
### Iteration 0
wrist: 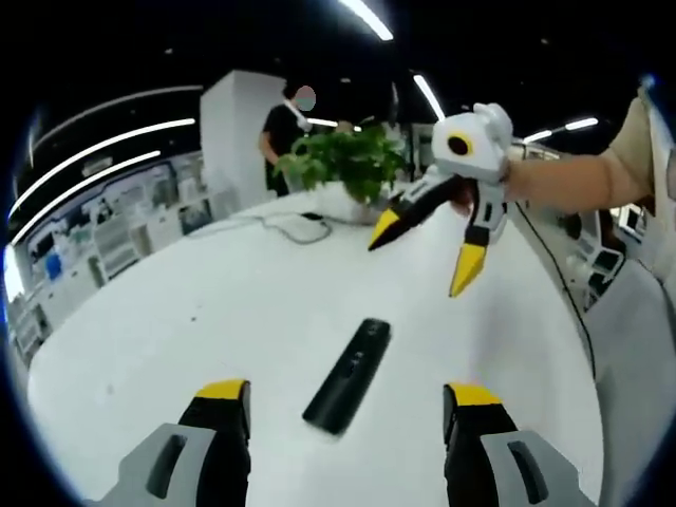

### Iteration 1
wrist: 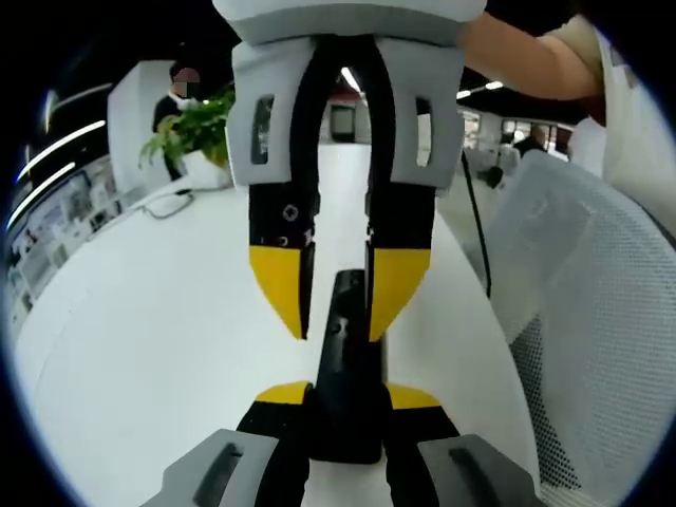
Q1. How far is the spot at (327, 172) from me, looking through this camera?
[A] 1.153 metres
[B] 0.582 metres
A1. B

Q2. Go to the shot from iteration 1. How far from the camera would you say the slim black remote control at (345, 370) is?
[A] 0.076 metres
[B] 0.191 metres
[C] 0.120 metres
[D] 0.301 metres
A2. C

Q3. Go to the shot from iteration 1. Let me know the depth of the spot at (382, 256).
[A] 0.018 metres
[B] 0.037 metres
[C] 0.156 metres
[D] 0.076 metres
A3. D

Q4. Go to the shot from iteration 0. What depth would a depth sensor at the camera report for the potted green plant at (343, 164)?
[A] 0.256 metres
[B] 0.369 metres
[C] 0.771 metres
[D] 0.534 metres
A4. D

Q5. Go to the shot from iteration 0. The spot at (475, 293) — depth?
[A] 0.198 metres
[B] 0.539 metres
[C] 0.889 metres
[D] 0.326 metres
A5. D

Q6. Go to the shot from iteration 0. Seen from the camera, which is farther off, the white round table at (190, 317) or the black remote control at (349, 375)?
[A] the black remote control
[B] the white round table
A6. B

